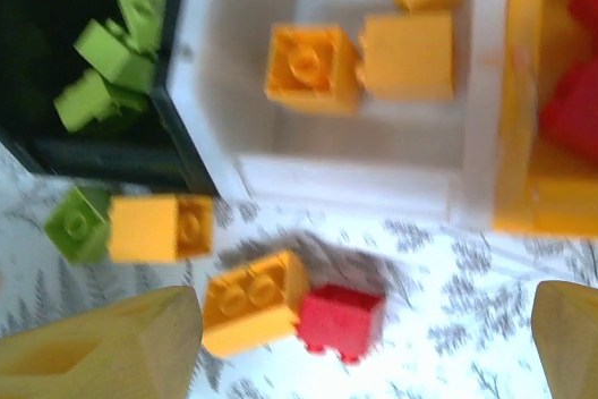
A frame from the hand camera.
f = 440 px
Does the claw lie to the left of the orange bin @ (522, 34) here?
Yes.
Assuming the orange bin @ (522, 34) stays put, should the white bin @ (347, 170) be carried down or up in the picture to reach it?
up
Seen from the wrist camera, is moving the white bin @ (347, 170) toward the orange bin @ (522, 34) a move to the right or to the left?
right
